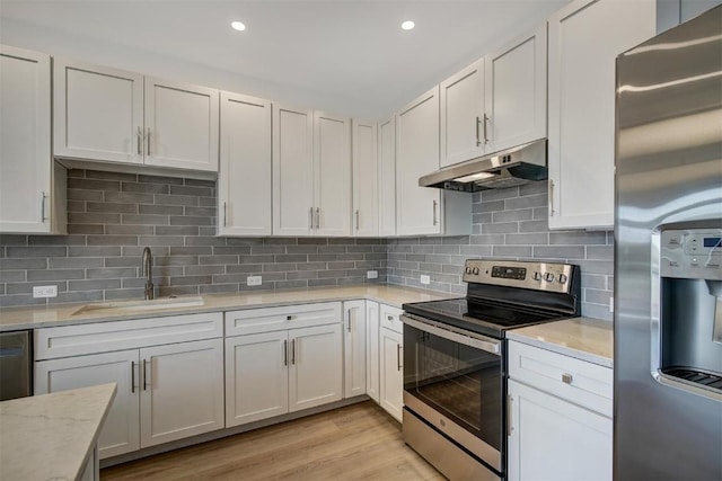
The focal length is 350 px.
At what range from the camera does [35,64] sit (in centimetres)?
203

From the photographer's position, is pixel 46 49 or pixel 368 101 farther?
pixel 368 101

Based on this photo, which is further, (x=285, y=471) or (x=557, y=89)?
(x=285, y=471)

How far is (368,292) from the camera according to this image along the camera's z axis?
115 inches

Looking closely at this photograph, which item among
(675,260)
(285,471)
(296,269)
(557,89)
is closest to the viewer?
(675,260)

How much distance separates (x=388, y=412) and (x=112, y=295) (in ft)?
7.13

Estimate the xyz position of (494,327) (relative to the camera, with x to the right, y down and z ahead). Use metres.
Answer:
(0.63, 0.41, 1.65)

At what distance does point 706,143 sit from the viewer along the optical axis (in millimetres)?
854

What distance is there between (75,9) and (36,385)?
2.21m

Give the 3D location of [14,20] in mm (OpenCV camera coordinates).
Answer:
(-2234, -1417, 2242)

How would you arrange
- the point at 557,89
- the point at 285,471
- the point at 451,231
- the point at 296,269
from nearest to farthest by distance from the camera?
the point at 557,89
the point at 285,471
the point at 451,231
the point at 296,269

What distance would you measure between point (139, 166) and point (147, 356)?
1.25 meters

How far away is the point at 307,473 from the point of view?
2.01 metres

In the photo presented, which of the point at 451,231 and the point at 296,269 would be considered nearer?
the point at 451,231

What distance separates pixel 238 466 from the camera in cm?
208

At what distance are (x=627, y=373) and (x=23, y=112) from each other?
3124 mm

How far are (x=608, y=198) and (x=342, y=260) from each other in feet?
7.51

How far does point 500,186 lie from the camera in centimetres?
229

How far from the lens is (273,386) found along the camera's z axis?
247 cm

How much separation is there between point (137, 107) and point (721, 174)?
2.84m

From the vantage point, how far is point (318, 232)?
2922 mm

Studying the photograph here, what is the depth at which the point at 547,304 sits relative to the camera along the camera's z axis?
200 cm

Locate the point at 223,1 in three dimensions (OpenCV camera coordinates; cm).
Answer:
(-80, -140, 204)
